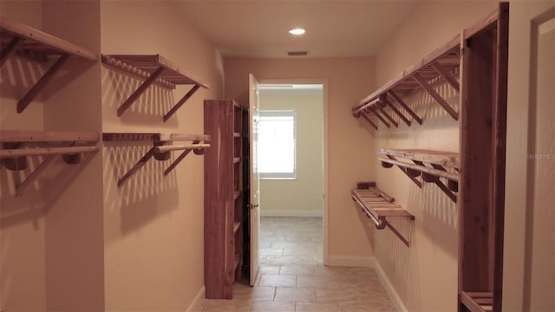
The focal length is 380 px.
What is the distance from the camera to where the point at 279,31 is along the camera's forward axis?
346 cm

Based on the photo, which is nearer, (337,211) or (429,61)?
(429,61)

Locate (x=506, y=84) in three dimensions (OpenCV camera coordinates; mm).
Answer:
(554, -173, 916)

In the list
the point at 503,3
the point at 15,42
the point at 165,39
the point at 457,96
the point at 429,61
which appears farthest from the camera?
the point at 165,39

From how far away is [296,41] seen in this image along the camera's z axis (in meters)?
3.80

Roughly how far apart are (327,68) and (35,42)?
3.70m

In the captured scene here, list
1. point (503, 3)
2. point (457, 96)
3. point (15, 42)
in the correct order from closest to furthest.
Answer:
point (503, 3)
point (15, 42)
point (457, 96)

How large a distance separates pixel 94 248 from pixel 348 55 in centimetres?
360

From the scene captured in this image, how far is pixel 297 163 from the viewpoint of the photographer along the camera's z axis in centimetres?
791

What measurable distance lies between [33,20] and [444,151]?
86.3 inches

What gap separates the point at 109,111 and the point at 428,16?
82.7 inches

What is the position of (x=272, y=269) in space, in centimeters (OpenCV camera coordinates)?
(-6, 136, 450)

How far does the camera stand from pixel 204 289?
11.9ft

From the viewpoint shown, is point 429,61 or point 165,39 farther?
point 165,39

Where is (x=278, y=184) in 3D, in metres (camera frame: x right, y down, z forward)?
(0.03, 0.59, 7.97)

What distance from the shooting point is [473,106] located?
1.18m

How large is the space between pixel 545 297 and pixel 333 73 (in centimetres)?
407

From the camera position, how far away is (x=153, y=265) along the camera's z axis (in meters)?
2.42

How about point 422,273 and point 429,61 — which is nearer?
point 429,61

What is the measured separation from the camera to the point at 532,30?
2.59ft

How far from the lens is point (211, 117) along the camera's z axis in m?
3.59

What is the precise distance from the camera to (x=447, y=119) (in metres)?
2.16

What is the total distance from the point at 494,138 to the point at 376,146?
3.53m
